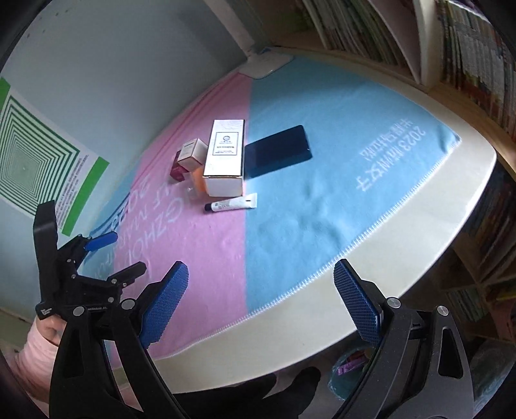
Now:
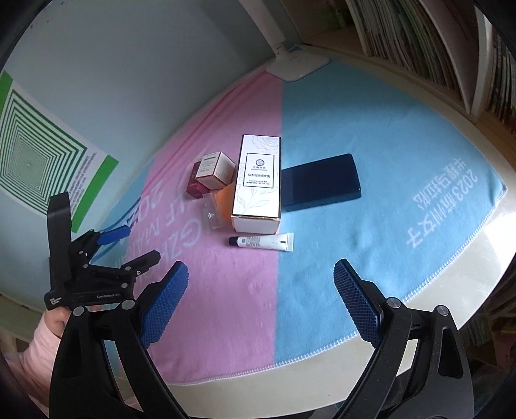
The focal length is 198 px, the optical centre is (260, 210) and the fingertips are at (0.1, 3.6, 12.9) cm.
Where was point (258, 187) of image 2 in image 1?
[224, 155]
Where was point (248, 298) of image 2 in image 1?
[222, 254]
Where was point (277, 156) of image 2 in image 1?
[241, 133]
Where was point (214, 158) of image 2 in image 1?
[193, 143]
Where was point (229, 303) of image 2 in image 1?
[206, 262]
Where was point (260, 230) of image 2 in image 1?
[229, 193]
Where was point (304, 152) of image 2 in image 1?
[266, 131]
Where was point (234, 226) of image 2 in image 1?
[208, 192]
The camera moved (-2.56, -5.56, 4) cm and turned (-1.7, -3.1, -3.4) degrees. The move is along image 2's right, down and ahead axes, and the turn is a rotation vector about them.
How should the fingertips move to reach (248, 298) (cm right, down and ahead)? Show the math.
In image 1: (222, 254)
Lens distortion: too large to triangulate
Estimated depth ~ 21.5 cm
Right of the camera ~ -1.4 cm
Down from the camera ~ 10.2 cm
From the fingertips = (right, down, depth) - fingertips = (-1.4, 10.2, 21.5) - (0.1, 3.6, 12.9) = (-1.5, 6.6, 8.6) cm
If I closed now, would that point be between the fingertips? no
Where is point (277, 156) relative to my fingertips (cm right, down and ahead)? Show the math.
In image 1: (241, 133)
Lens distortion: too large to triangulate
Estimated depth ~ 22.0 cm
Right of the camera ~ 2.0 cm
Down from the camera ~ -6.2 cm
From the fingertips = (right, down, depth) - fingertips = (2.0, -6.2, 22.0) - (0.1, 3.6, 12.9) = (1.9, -9.8, 9.1) cm
If I closed now, would that point be between the fingertips? no
